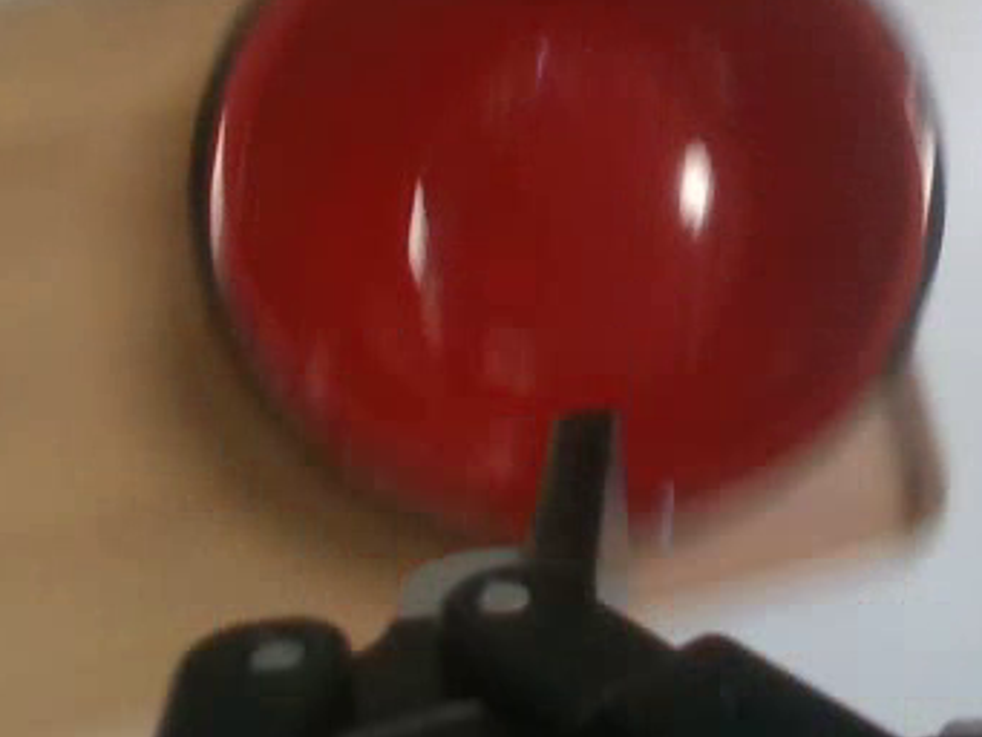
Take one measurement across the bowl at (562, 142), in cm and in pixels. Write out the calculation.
True span: about 15.3 cm
Opposite edges: (197, 221), (934, 158)
Apparent span = sqrt((934 - 197)^2 + (221 - 158)^2) = 740 px
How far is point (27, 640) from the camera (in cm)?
39.7
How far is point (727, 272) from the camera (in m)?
0.412
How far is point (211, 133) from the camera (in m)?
0.359
